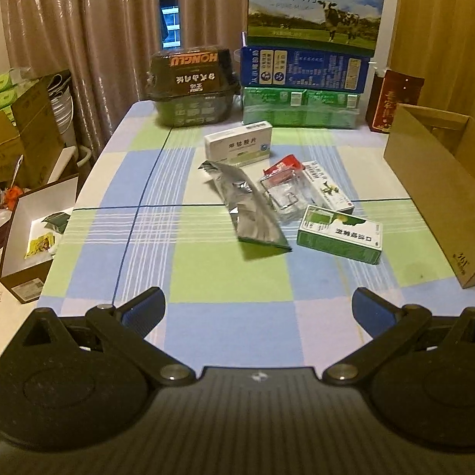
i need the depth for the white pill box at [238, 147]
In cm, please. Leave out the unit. 48.2
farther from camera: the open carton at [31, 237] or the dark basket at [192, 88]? open carton
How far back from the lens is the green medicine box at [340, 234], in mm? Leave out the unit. 367
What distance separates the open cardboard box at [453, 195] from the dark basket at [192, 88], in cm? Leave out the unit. 52.2
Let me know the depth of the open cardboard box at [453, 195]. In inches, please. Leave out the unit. 13.8
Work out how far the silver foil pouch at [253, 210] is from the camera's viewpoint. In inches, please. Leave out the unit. 14.7
